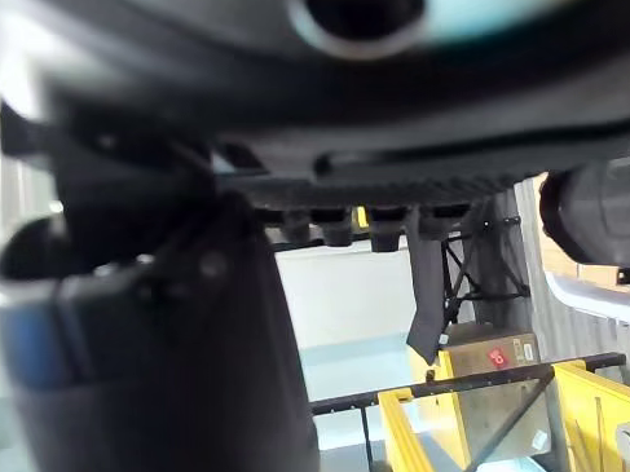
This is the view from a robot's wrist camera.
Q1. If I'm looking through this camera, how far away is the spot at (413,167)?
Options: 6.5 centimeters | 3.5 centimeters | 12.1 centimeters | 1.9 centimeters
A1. 6.5 centimeters

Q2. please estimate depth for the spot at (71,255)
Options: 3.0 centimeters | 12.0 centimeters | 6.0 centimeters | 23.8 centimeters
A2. 6.0 centimeters

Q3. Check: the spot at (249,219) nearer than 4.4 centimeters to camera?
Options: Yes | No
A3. No

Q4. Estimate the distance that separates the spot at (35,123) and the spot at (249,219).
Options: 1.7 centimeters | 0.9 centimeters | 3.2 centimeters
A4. 3.2 centimeters

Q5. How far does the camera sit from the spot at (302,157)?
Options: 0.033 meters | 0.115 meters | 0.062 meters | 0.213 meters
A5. 0.062 meters

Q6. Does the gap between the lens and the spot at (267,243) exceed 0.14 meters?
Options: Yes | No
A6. No

